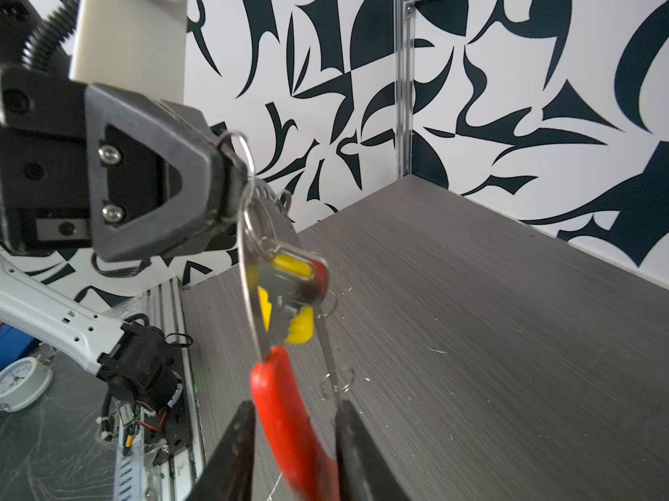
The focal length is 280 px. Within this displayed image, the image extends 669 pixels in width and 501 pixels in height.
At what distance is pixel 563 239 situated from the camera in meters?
0.623

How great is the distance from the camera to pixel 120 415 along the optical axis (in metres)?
0.389

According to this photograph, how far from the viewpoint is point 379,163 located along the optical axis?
87.8 cm

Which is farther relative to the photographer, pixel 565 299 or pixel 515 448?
pixel 565 299

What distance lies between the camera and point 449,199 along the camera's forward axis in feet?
2.454

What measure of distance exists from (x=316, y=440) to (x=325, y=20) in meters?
0.743

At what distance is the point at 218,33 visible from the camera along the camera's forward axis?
516 millimetres

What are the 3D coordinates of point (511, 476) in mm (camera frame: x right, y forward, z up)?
(195, 341, -237)

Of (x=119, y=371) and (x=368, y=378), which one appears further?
(x=368, y=378)

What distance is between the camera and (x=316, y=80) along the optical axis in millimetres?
660

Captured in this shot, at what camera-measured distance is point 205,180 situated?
74 mm

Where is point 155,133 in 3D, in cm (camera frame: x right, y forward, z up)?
(-5.8, 8.4, 3.6)

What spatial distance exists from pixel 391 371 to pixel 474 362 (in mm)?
119

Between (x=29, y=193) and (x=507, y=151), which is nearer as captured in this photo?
(x=29, y=193)

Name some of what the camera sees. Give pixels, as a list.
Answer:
- yellow key (294,266)
- keyring (247,259)

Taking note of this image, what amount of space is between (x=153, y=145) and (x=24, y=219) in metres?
0.072

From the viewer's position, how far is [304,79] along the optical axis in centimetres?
64.4

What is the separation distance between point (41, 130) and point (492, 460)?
0.477 metres
